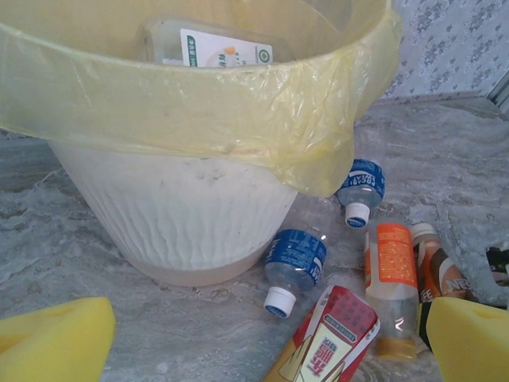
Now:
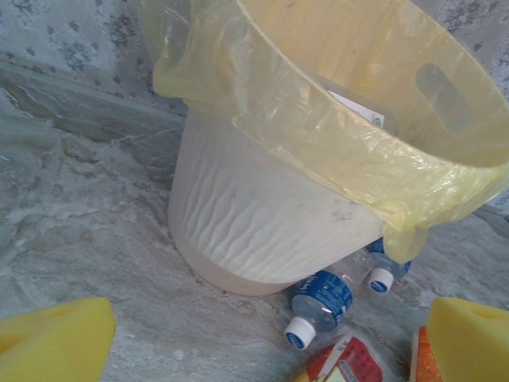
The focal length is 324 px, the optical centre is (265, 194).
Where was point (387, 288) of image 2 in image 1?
[366, 220]
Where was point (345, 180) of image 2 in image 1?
[169, 138]
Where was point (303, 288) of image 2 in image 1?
[269, 255]
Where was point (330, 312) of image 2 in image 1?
[301, 270]
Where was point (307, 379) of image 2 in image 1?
[293, 346]
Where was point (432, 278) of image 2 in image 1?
[420, 190]
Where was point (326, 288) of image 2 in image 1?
[290, 247]
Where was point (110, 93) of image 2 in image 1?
[20, 137]
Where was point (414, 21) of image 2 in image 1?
out of view
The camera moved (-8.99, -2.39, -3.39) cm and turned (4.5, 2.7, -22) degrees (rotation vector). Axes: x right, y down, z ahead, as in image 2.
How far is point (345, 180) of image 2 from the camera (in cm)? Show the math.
Match in image 1: (169, 138)
Lens distortion: small
Without the rotation = (169, 138) rotated by (-4.5, -2.7, 22) degrees = (177, 128)
Parallax in x = 177 - 345 = -168 px
Pixels from centre = 177 - 265 = -88 px
Depth = (focal length * move right - pixels from centre * move ahead) / parallax = (324 * (-8.99) - (-88) * (-3.39)) / (-168) = (-2912.76 - 298.32) / (-168) = -3211.08 / (-168) = 19.1 cm
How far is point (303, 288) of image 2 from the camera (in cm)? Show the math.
Match in image 1: (269, 255)
Lens distortion: small
Without the rotation = (269, 255) rotated by (-4.5, -2.7, 22) degrees = (226, 275)
Parallax in x = 226 - 303 = -77 px
Pixels from centre = 226 - 265 = -39 px
Depth = (focal length * move right - pixels from centre * move ahead) / parallax = (324 * (-8.99) - (-39) * (-3.39)) / (-77) = (-2912.76 - 132.21) / (-77) = -3044.97 / (-77) = 39.5 cm
